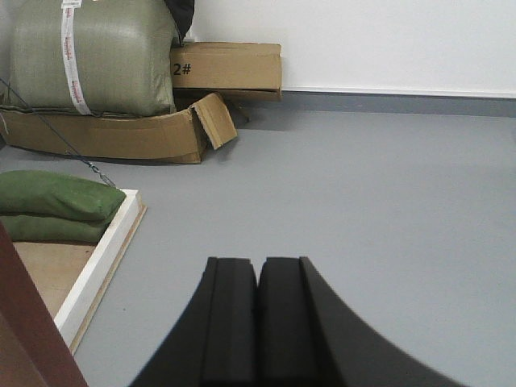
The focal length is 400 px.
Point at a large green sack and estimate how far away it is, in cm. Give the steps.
Pixel: (43, 193)
Edge pixels: (59, 217), (63, 174)
Size in pixels = sqrt((63 - 59)^2 + (217 - 174)^2) = 43 px
True size: about 15.3 cm
Distance = focal length * true size / size in pixels = 400 * 15.3 / 43 = 142.3 cm
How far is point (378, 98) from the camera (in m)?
2.098
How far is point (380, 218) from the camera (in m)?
1.480
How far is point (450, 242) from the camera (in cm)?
137.8
